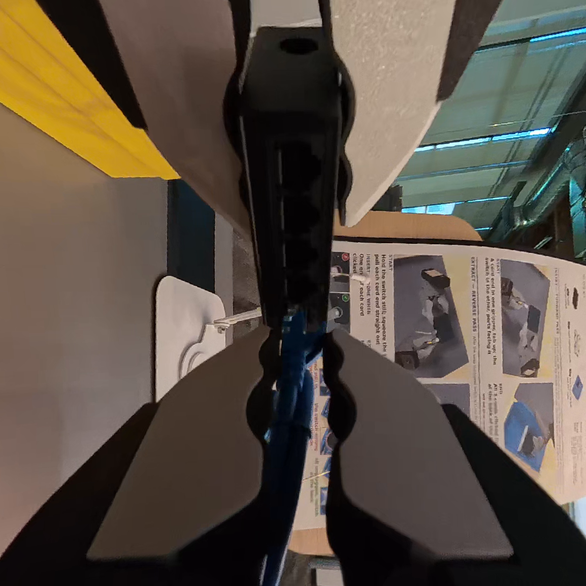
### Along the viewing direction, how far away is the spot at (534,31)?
382.8 centimetres

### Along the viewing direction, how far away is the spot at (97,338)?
35.5 centimetres

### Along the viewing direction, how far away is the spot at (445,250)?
43.2 centimetres

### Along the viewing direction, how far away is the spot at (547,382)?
43.8 centimetres

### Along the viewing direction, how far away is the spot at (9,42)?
24.2 centimetres

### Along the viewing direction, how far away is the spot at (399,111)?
11.4 centimetres

